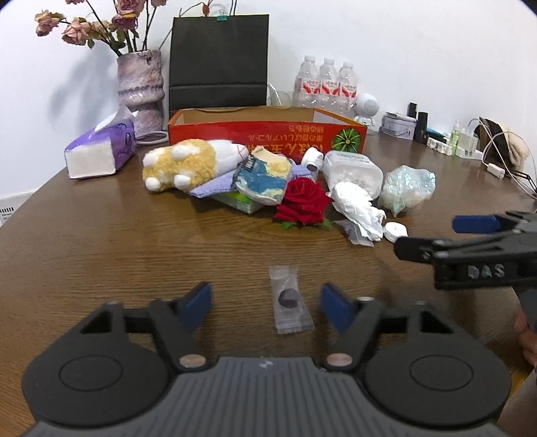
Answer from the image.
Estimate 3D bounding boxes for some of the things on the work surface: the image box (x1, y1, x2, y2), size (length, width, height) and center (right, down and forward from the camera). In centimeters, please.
1. small clear plastic packet: [269, 266, 314, 334]; [4.0, 2.2, 1.7]; [1.3, 5.2, 15.4] cm

